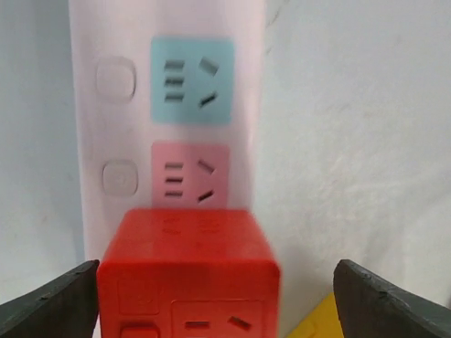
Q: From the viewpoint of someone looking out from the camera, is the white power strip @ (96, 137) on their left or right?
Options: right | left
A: left
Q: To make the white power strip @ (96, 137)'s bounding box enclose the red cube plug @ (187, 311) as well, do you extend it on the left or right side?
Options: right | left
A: right
